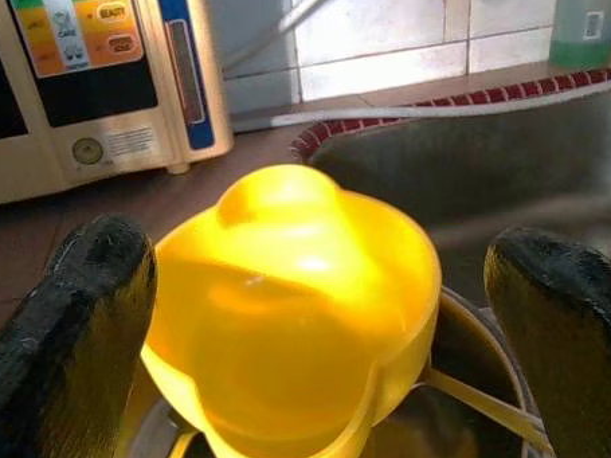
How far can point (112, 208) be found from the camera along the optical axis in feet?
1.263

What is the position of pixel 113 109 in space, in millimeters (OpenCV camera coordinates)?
(-129, -80, 359)

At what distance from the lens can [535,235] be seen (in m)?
0.099

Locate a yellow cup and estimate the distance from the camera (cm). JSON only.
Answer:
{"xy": [292, 316], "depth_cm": 23.2}

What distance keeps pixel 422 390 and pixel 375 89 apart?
44.7cm

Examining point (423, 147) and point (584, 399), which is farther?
point (423, 147)

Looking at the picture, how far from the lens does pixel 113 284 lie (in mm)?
80

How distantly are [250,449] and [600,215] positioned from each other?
21.78 inches

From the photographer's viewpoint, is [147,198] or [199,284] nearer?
[199,284]

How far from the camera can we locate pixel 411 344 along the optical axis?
0.159 metres

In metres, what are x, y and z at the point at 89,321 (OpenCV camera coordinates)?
(-0.028, 0.012, 0.070)

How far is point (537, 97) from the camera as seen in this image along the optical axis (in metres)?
0.532

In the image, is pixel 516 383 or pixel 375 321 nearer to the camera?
pixel 516 383

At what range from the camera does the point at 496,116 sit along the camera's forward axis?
1.745 ft

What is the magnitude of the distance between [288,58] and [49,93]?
0.267 meters

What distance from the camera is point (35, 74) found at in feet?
1.098

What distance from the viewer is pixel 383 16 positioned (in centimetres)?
55.6

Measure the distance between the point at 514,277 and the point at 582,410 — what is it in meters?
0.025
